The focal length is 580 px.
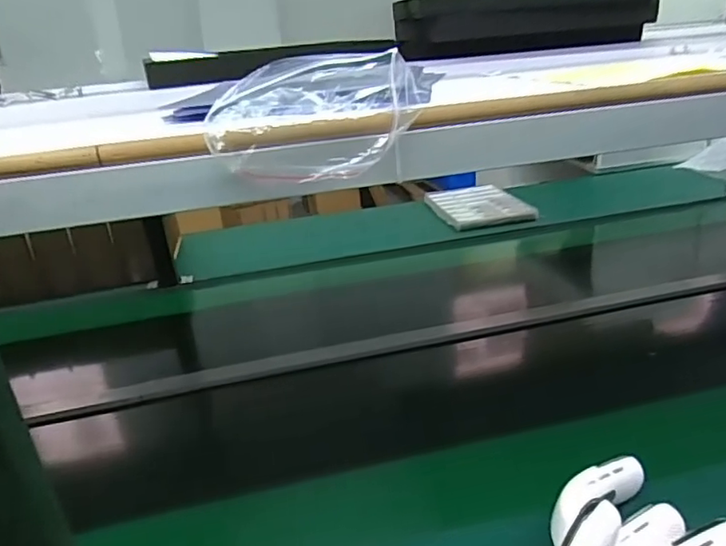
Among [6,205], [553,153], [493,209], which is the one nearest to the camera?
[6,205]

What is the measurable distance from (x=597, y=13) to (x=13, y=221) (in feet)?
3.252

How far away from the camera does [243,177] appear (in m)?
0.448

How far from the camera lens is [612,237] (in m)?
2.110

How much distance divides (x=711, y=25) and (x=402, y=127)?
185.8 cm

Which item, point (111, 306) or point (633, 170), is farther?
point (633, 170)

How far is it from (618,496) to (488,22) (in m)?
0.767

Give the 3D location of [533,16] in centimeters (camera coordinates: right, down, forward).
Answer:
(29.9, -44.8, 99.7)

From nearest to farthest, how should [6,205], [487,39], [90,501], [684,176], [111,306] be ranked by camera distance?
[6,205] → [487,39] → [90,501] → [111,306] → [684,176]

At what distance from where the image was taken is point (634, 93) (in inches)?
19.95

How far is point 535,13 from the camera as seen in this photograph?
992mm

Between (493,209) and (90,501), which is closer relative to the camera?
(90,501)

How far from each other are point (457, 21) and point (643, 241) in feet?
4.820

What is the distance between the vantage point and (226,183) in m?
0.450

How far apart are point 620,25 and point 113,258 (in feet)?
3.978

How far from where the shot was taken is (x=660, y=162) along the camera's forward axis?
6.180 ft

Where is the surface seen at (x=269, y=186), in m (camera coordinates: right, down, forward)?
(-0.073, -0.068, 0.454)

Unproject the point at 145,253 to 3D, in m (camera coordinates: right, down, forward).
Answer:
(-0.522, -0.048, 1.401)

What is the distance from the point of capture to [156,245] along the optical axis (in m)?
1.346

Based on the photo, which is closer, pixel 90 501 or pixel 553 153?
pixel 553 153

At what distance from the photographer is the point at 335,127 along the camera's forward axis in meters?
0.452

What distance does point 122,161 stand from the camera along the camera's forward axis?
42.9cm

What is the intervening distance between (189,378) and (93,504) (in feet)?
1.090
